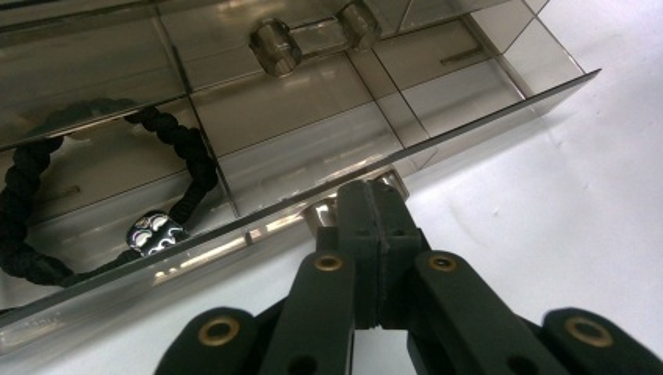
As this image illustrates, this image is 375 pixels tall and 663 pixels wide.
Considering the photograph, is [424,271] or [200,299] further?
[200,299]

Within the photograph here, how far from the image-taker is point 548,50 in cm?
18.6

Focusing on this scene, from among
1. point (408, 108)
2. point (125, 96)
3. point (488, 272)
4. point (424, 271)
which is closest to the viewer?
point (424, 271)

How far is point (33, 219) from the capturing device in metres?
0.110

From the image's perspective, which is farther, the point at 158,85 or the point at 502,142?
the point at 502,142

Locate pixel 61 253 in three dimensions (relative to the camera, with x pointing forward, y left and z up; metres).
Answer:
(0.108, 0.087, -0.021)

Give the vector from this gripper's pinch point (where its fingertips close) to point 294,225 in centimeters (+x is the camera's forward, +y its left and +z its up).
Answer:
(0.8, 2.3, -0.6)

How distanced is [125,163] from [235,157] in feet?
0.126

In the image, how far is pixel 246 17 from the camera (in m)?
0.082

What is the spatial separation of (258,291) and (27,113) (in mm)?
78

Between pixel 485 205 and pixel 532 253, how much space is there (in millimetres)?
26

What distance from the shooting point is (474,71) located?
0.168 meters

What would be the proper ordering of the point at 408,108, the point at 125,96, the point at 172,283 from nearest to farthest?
the point at 125,96 → the point at 172,283 → the point at 408,108

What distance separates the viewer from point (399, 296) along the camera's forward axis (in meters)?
0.069

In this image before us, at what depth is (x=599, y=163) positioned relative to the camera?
0.531ft

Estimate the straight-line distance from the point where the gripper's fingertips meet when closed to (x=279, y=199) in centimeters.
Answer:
3.2

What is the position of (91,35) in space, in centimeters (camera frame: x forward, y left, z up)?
(6.8, 4.8, 3.1)

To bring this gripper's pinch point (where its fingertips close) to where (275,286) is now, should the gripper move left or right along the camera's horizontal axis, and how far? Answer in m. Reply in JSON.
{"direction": "left", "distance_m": 0.029}

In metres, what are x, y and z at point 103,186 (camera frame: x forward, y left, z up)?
(0.118, 0.080, 0.000)

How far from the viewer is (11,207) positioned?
0.309ft

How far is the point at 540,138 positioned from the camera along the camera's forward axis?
16.1cm

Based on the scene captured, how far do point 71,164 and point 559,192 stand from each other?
19.7 centimetres

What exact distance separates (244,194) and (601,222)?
15.4cm

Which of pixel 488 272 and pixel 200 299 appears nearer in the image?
pixel 200 299

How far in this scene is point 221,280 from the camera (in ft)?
0.372

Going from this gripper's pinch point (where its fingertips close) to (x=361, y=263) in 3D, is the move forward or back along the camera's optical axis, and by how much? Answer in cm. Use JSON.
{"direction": "back", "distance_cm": 4.6}

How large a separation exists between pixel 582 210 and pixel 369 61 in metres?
0.117
